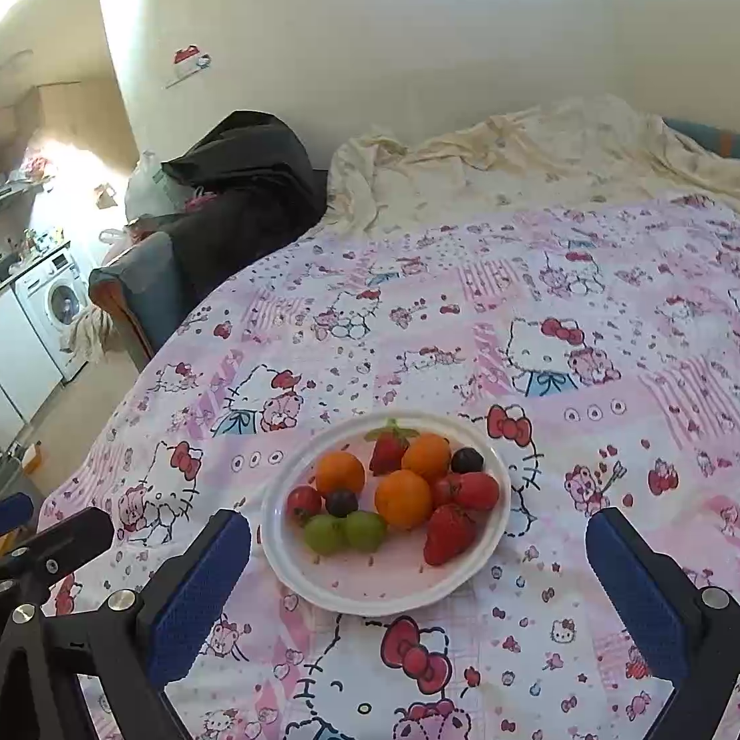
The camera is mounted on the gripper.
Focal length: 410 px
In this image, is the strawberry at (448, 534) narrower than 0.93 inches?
no
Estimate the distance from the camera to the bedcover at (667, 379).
Somewhere near 13.4 inches.
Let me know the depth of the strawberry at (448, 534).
10.8 inches from the camera.
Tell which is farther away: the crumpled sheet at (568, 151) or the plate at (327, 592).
The crumpled sheet is the more distant one.
